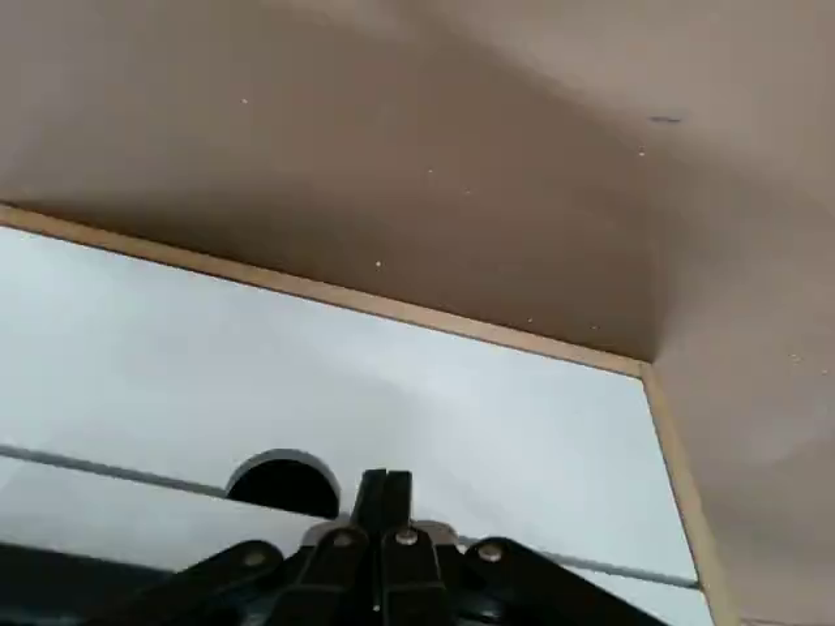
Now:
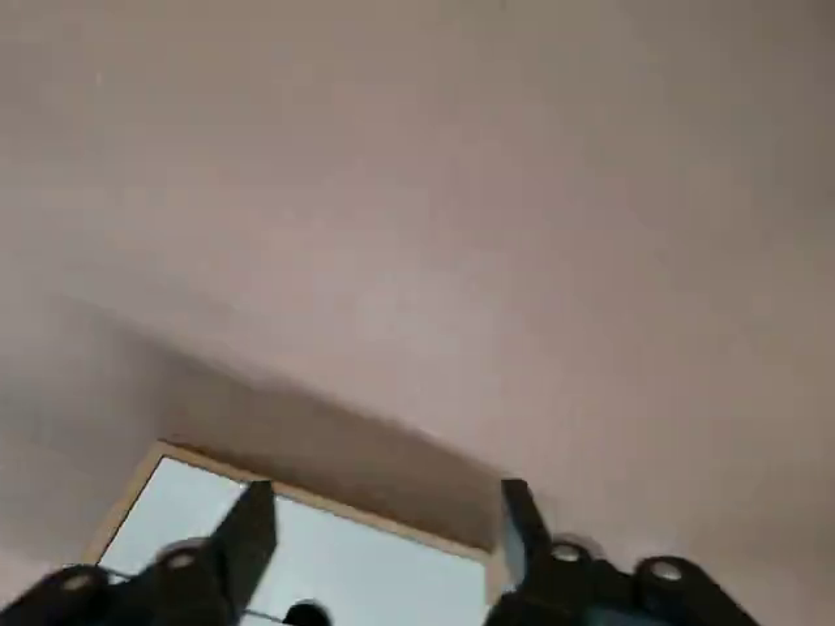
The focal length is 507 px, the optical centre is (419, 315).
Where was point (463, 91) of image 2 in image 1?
out of view
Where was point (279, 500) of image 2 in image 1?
[235, 278]
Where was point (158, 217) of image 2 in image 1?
out of view
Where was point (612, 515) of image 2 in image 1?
out of view
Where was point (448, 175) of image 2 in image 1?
out of view
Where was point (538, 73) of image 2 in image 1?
out of view
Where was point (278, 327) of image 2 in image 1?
out of view
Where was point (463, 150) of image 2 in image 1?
out of view
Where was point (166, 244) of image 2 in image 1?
out of view
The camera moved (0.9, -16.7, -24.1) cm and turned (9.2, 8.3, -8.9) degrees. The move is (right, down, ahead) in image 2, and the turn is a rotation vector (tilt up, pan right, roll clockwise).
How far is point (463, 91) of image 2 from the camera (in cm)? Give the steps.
In image 1: out of view, so can't triangulate
Estimated depth ≈ 27.0 cm
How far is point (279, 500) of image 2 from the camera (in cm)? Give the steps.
In image 1: (235, 278)
Lens distortion: small
Without the rotation = (235, 278) rotated by (-9.2, -8.3, 8.9) degrees = (150, 324)
Parallax in y = 324 - 500 = -176 px
Pixels from centre = 324 - 315 = 9 px
Depth = (focal length · move down - pixels from centre · move ahead) / parallax = (507 · (-16.7) - 9 · (-24.1)) / (-176) = (-8466.9 - (-216.9)) / (-176) = -8250 / (-176) = 46.9 cm
